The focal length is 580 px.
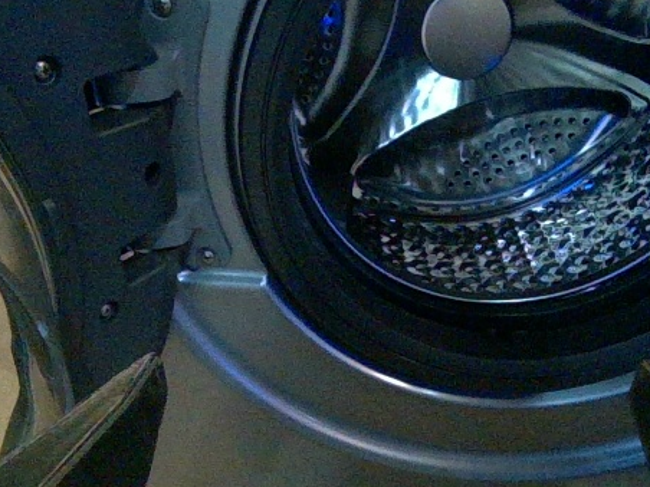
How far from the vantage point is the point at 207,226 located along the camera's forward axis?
1.171ft

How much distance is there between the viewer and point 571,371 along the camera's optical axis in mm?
413

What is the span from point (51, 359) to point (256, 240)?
0.17m

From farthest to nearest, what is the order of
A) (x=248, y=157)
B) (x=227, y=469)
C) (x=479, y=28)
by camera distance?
(x=479, y=28) → (x=227, y=469) → (x=248, y=157)

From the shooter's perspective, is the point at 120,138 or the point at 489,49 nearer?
the point at 120,138

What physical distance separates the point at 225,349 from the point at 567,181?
1.792 ft

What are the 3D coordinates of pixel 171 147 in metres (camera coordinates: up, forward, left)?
(0.053, 0.322, 0.084)

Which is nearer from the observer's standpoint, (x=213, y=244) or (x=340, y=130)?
(x=213, y=244)

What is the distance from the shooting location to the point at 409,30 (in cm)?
69.4

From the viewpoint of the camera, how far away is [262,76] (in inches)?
12.08

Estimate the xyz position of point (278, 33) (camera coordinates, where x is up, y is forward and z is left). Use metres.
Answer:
(0.106, 0.296, 0.023)

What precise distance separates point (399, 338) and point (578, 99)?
499mm

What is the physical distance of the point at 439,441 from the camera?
0.44 meters

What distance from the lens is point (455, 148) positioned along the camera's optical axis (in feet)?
2.56

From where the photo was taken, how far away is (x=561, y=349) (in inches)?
16.51

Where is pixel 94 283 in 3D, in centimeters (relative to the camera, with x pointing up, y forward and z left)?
(-2.0, 28.0, 11.2)

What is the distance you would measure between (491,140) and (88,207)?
24.53 inches

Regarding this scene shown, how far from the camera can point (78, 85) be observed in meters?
0.24

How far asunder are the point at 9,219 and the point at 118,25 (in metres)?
0.10

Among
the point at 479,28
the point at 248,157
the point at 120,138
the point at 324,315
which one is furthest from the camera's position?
the point at 479,28

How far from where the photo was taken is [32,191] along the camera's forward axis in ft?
0.77

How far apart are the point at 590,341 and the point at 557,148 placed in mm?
432

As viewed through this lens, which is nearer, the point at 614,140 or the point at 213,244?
the point at 213,244
